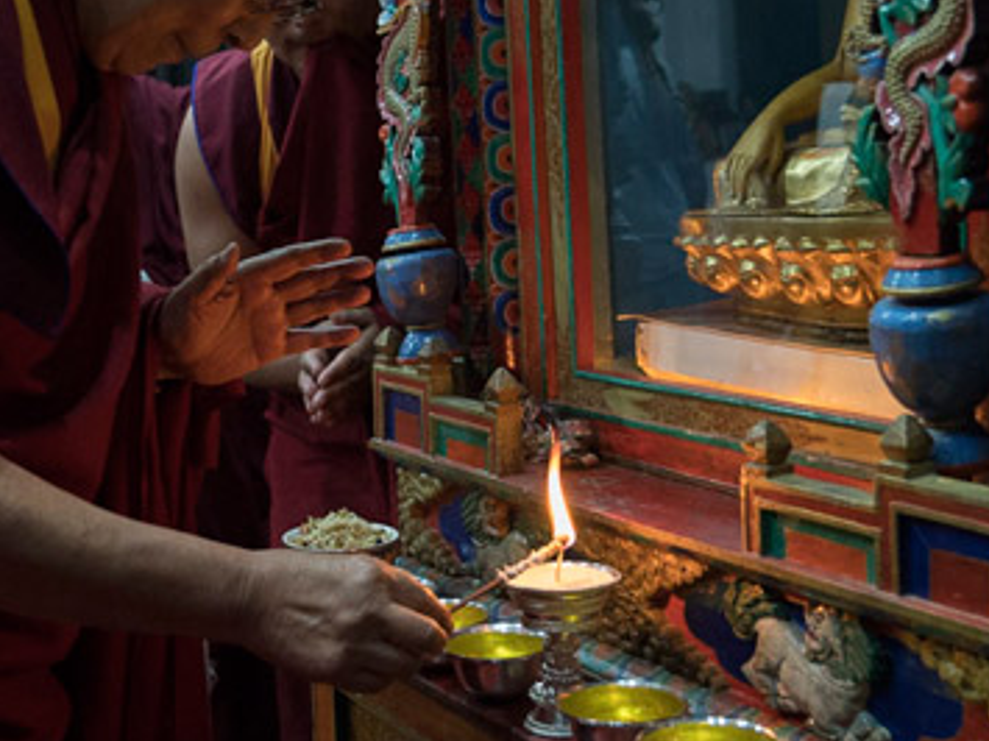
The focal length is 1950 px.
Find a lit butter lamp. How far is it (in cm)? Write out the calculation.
Position in the image: (558, 605)
Edges: (553, 736), (561, 441)
Span in pixels = √((561 - 553)² + (736 - 441)²) = 295 px
Actual span ≈ 23.5 cm
Distance from the camera = focal length · actual span / span in pixels = 1950 · 23.5 / 295 = 155.3 cm
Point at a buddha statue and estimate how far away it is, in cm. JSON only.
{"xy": [800, 204], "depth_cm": 176.0}
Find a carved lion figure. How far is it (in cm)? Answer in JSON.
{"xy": [820, 675], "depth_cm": 151.7}
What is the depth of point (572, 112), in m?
1.955
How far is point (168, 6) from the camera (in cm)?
162.7
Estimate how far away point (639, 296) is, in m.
1.973
